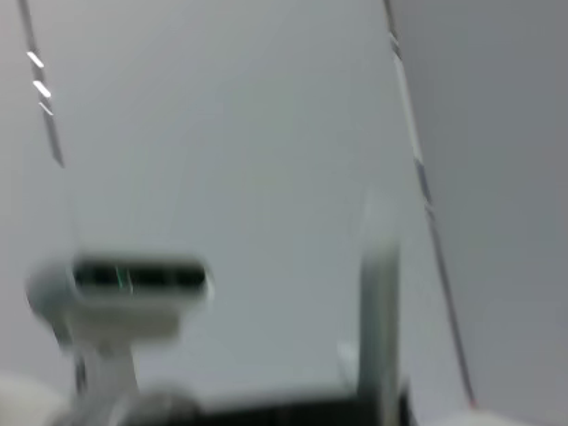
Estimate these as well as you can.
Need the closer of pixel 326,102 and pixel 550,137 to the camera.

pixel 550,137

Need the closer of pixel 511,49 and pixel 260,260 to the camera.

pixel 511,49

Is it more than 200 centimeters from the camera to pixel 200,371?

no

